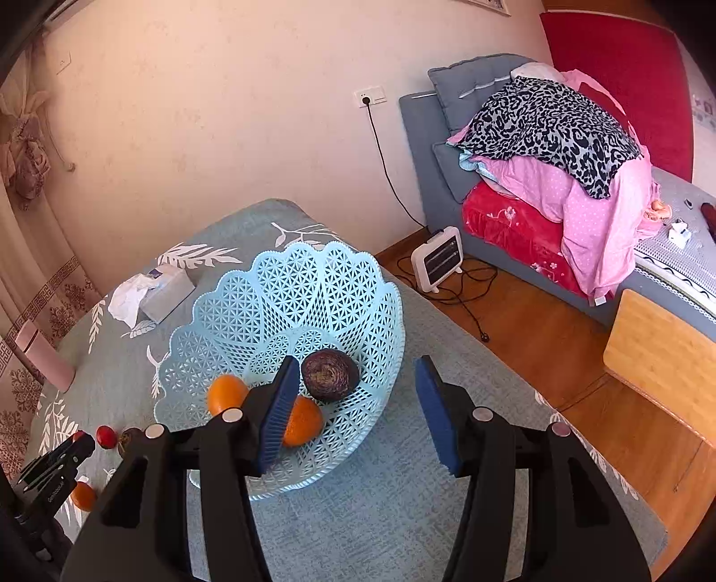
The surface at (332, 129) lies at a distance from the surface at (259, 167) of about thirty-eight centimetres.
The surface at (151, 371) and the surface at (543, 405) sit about forty-one centimetres from each other.
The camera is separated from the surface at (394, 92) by one hundred fourteen centimetres.
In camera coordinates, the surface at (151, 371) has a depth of twenty-seven centimetres.
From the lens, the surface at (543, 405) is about fifteen centimetres away.
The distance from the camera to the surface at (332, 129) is one hundred ten centimetres.
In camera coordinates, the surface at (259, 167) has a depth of one hundred two centimetres.
